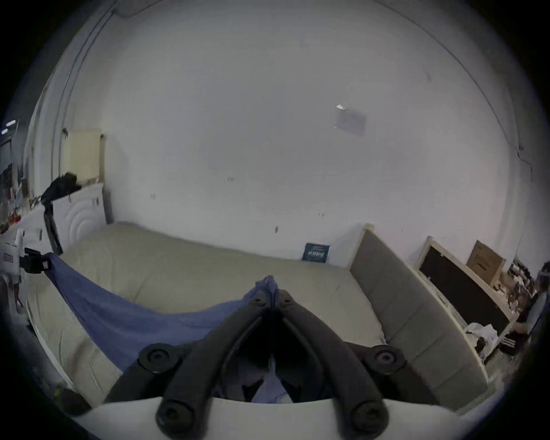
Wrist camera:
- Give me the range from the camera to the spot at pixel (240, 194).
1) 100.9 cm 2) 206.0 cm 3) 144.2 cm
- 1
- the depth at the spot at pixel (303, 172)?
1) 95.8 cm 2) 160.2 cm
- 1
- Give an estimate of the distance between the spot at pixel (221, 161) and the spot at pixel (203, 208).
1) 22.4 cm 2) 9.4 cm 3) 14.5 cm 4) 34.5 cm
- 4
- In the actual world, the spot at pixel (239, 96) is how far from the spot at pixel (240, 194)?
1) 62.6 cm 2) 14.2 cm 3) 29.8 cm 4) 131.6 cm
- 1
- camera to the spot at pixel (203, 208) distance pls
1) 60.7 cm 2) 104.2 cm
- 2
